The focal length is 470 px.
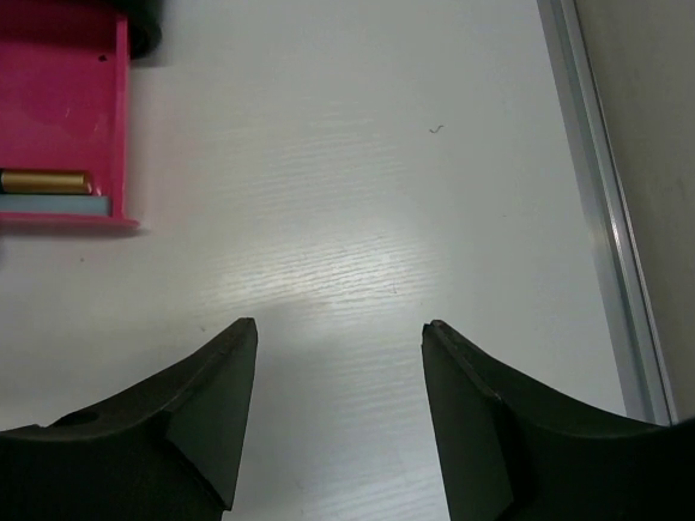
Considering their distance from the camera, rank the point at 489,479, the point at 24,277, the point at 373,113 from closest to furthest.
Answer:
the point at 489,479
the point at 24,277
the point at 373,113

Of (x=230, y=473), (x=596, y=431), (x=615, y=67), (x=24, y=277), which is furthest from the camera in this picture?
(x=615, y=67)

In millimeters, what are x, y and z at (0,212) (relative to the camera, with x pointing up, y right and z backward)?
(22, -158, -212)

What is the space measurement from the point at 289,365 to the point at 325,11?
8.78 inches

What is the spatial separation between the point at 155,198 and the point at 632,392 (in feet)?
1.082

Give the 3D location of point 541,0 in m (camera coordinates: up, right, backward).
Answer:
(0.184, 0.137, -0.330)

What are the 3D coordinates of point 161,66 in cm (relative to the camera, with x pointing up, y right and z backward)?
(11.6, -11.1, -27.9)

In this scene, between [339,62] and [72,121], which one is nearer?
[72,121]

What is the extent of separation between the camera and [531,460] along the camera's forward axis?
66 millimetres

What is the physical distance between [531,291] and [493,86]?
138 millimetres

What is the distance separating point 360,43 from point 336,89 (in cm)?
3.6

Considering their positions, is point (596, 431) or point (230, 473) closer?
point (596, 431)

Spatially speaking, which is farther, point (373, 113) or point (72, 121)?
point (373, 113)

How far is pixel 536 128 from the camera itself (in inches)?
12.38

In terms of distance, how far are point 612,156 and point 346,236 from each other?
0.208 metres

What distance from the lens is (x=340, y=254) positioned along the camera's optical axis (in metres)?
0.284

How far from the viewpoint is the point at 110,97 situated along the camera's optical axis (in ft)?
0.851

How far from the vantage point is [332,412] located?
0.272m

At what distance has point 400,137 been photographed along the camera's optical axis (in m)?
0.298

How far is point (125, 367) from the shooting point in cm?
25.7

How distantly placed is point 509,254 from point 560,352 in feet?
0.231

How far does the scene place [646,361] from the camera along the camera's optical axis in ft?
1.052

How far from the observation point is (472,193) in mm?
302
